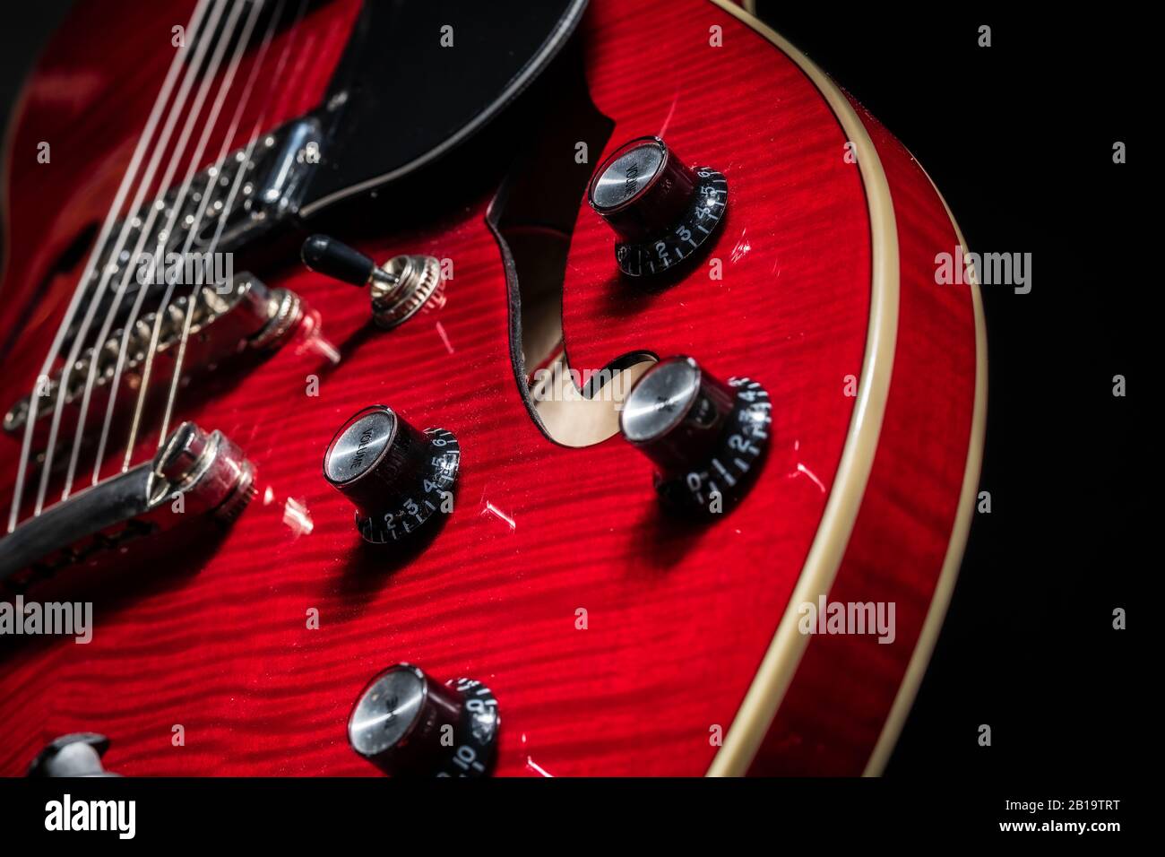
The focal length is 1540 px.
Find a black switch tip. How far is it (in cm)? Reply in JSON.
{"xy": [337, 260], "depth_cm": 35.1}
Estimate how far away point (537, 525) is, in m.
0.287
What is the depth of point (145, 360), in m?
0.398
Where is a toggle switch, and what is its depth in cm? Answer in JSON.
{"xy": [380, 279], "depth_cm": 35.5}
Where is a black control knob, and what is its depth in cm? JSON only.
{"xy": [426, 724], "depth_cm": 25.6}
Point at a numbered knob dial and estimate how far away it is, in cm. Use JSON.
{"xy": [698, 433], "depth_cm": 25.5}
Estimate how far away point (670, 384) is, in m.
0.257
